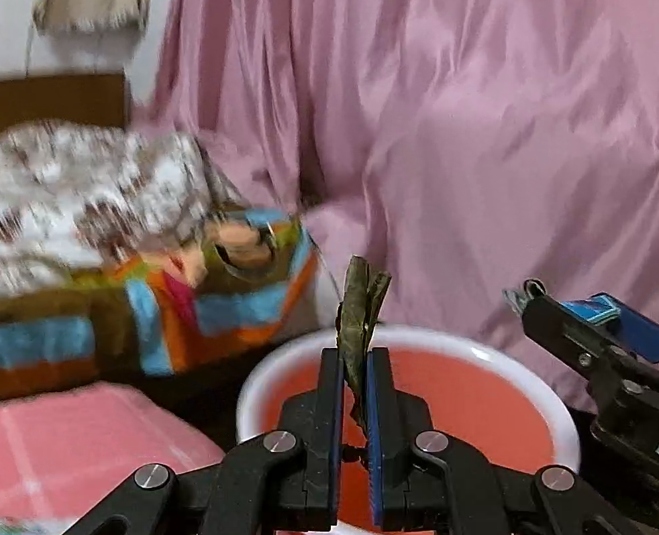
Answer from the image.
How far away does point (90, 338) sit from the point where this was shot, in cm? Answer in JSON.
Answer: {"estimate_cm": 53.4}
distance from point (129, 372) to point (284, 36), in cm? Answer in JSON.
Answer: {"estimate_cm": 105.4}
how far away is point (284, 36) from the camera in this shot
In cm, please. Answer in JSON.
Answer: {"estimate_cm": 113.4}
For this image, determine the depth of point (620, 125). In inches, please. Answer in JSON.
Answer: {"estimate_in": 16.1}
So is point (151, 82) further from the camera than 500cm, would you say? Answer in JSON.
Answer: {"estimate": false}
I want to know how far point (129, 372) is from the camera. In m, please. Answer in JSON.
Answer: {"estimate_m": 0.582}
